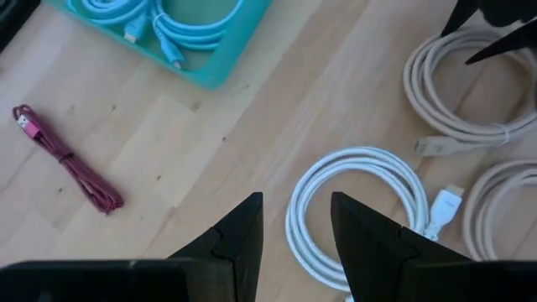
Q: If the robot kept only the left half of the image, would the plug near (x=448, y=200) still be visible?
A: no
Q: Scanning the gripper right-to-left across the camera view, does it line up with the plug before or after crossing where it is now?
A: before
